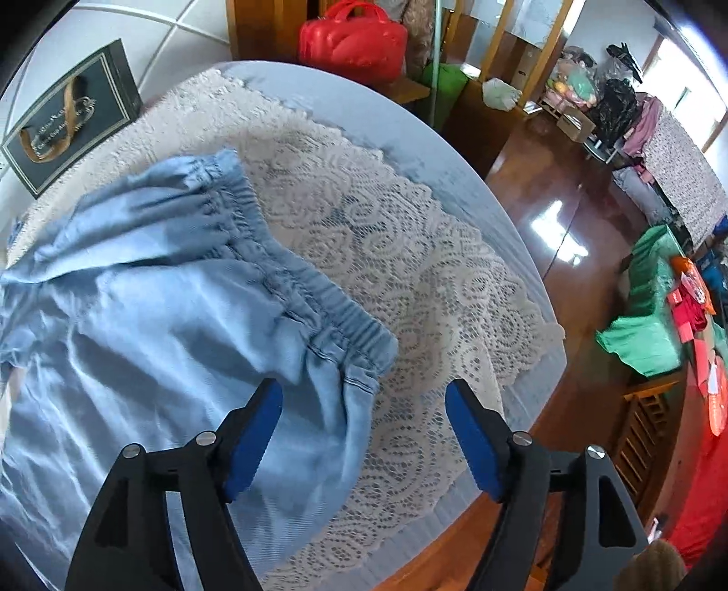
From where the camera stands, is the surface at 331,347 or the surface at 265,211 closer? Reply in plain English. The nearer one is the surface at 331,347.
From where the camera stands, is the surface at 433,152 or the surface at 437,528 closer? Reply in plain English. The nearer one is the surface at 437,528.
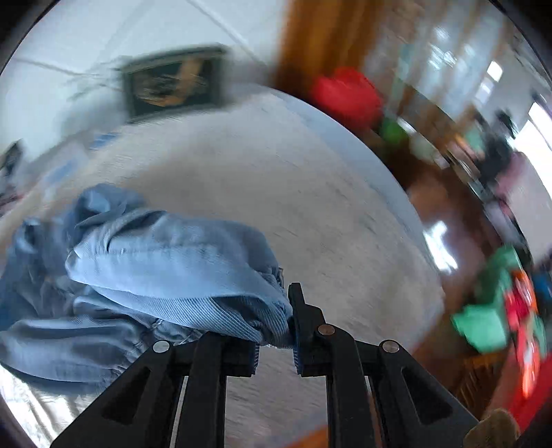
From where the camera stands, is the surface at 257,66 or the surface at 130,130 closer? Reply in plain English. The nearer one is the surface at 130,130.
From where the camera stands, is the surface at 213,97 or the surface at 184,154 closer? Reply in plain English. The nearer one is the surface at 184,154.
